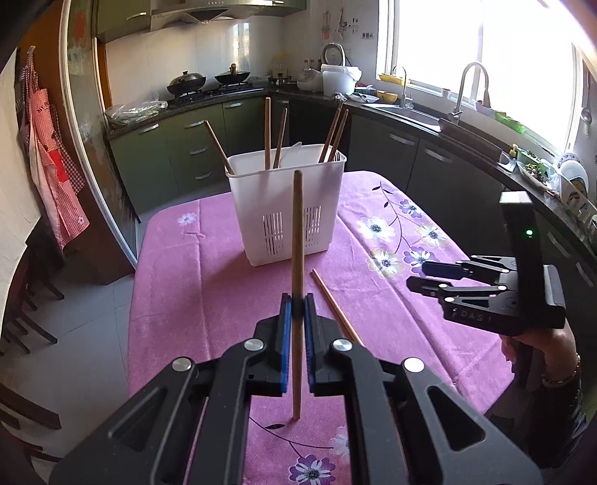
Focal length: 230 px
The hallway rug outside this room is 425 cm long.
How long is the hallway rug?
The hallway rug is 425 cm long.

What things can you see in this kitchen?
There is a table with a flowered cloth, a white basket, wooden sticks, two black grippers, a stove with pans, a sink, green cabinets and a hanging apron.

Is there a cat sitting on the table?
No, there isn't.

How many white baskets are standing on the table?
Just one.

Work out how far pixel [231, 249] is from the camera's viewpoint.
37.5 cm.

